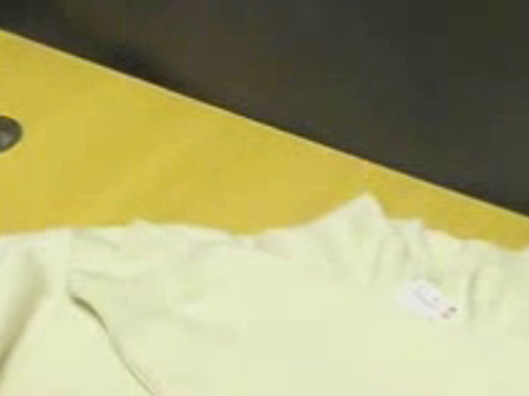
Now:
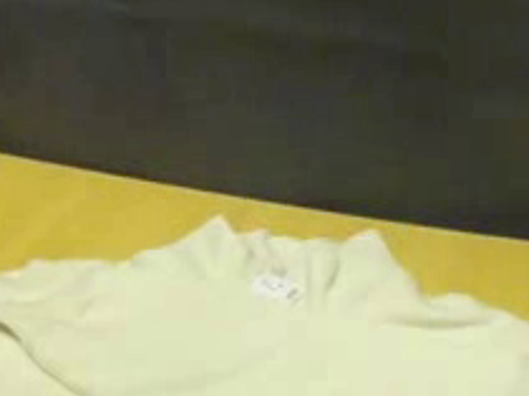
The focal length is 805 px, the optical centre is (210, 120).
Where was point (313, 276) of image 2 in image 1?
[476, 292]
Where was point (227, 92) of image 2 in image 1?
[406, 44]
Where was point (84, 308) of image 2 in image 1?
[191, 295]
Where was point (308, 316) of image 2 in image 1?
[465, 346]
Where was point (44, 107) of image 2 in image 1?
[174, 27]
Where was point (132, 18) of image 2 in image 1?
out of view
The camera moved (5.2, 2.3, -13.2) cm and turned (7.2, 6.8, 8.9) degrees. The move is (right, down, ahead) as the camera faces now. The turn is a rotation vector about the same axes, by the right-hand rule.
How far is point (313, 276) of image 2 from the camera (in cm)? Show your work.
Match in image 1: (476, 292)
Lens distortion: too large to triangulate
Depth by eye ≈ 61.5 cm
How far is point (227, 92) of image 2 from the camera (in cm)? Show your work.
Match in image 1: (406, 44)
Lens distortion: too large to triangulate
Depth by eye ≈ 71.6 cm
